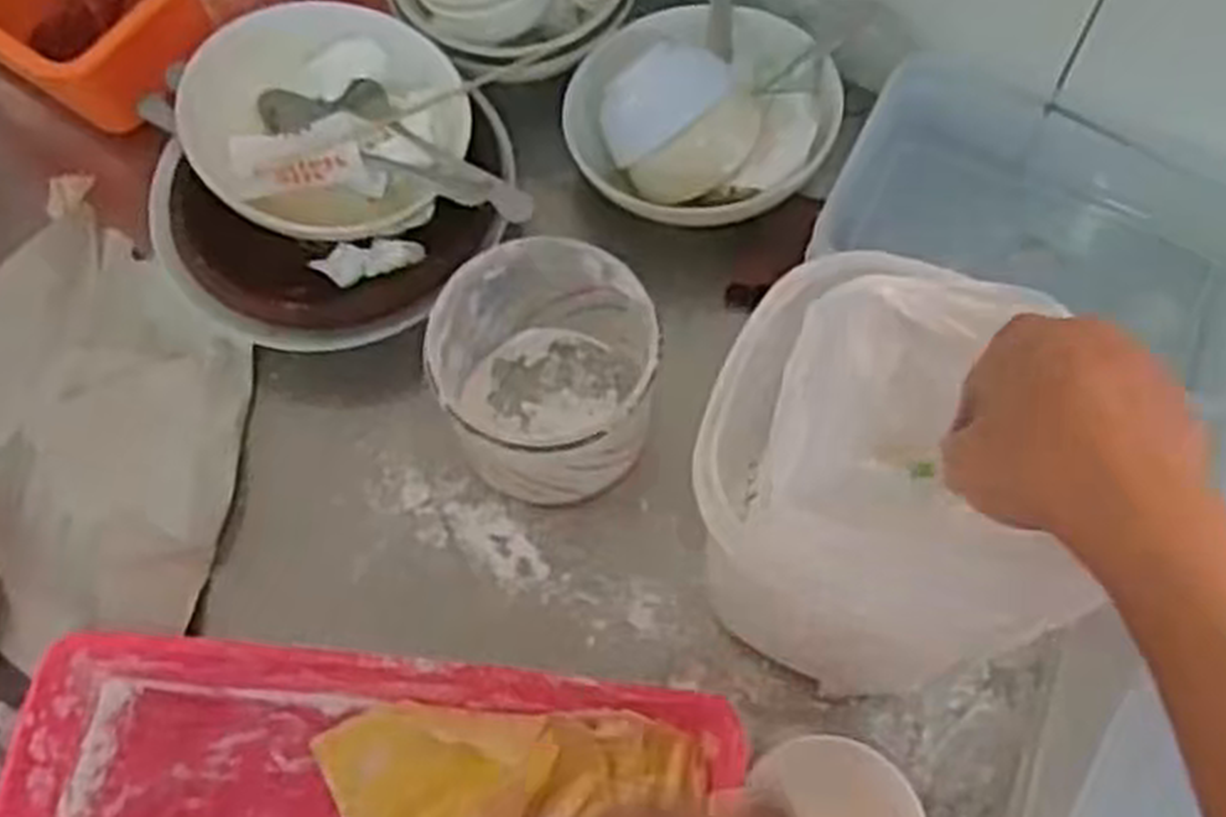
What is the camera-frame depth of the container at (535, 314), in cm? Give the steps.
Edges: (543, 237), (545, 506)
Real size parallel to the image plane ≈ 15.2 cm
Size in pixels = sqrt((545 - 543)^2 + (506 - 237)^2) = 269 px
Focal length ≈ 1170 px
Depth = focal length * real size / size in pixels = 1170 * 15.2 / 269 = 66.1 cm
